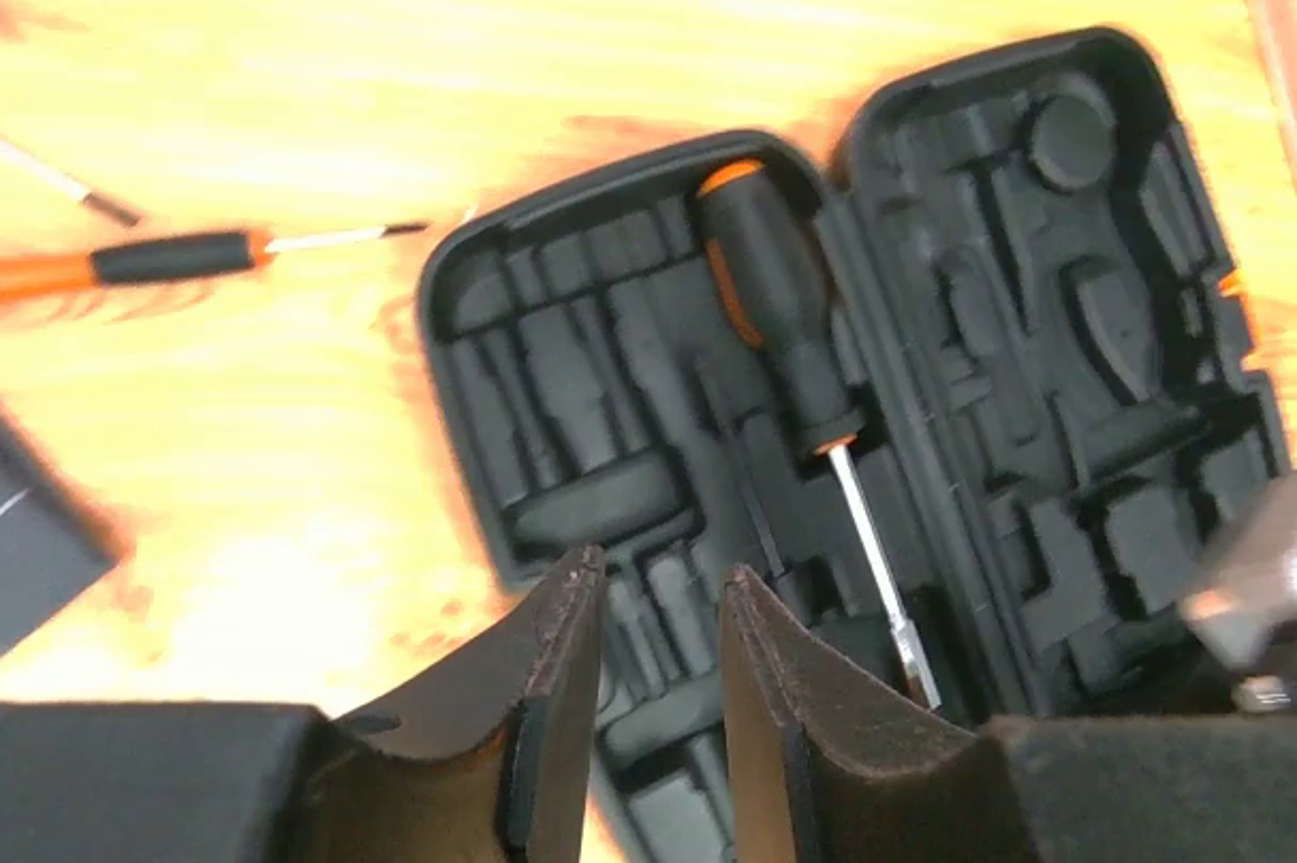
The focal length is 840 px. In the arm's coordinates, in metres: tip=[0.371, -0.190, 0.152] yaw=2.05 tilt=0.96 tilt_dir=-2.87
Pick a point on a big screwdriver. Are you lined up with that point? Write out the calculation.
Big screwdriver: pixel (770, 278)
Spot straight below the gripper: (551, 547)
Error right in the image ≈ 0.062 m
Error up in the image ≈ 0.087 m
Image right, in the arm's axes = (cos(yaw), sin(yaw)) = (cos(2.05), sin(2.05)) = (-0.461, 0.887)
Image up, in the arm's axes = (-sin(yaw), cos(yaw)) = (-0.887, -0.461)
Move = error right × image right + error up × image up = 0.062 × (-0.461, 0.887) + 0.087 × (-0.887, -0.461) = (-0.106, 0.015) m
Goal = tip + move = (0.371, -0.190) + (-0.106, 0.015) = (0.265, -0.175) m
Distance to move = √((-0.106)² + 0.015²) = 0.107 m
Lined up (within 0.02 m)? 0.107 ≥ 0.02, so no
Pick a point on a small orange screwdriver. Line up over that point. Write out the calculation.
Small orange screwdriver: pixel (210, 253)
Spot straight below the gripper: (551, 547)
Error right in the image ≈ -0.106 m
Error up in the image ≈ 0.085 m
Image right, in the arm's axes = (cos(yaw), sin(yaw)) = (cos(2.05), sin(2.05)) = (-0.461, 0.887)
Image up, in the arm's axes = (-sin(yaw), cos(yaw)) = (-0.887, -0.461)
Move = error right × image right + error up × image up = -0.106 × (-0.461, 0.887) + 0.085 × (-0.887, -0.461) = (-0.027, -0.133) m
Goal = tip + move = (0.371, -0.190) + (-0.027, -0.133) = (0.344, -0.323) m
Distance to move = √((-0.027)² + (-0.133)²) = 0.136 m
Lined up before the move (within 0.02 m)? 0.136 ≥ 0.02, so no
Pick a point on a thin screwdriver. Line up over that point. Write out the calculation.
Thin screwdriver: pixel (39, 167)
Spot straight below the gripper: (551, 547)
Error right in the image ≈ -0.154 m
Error up in the image ≈ 0.108 m
Image right, in the arm's axes = (cos(yaw), sin(yaw)) = (cos(2.05), sin(2.05)) = (-0.461, 0.887)
Image up, in the arm's axes = (-sin(yaw), cos(yaw)) = (-0.887, -0.461)
Move = error right × image right + error up × image up = -0.154 × (-0.461, 0.887) + 0.108 × (-0.887, -0.461) = (-0.025, -0.186) m
Goal = tip + move = (0.371, -0.190) + (-0.025, -0.186) = (0.346, -0.376) m
Distance to move = √((-0.025)² + (-0.186)²) = 0.188 m
Lined up before the move (within 0.02 m)? 0.188 ≥ 0.02, so no
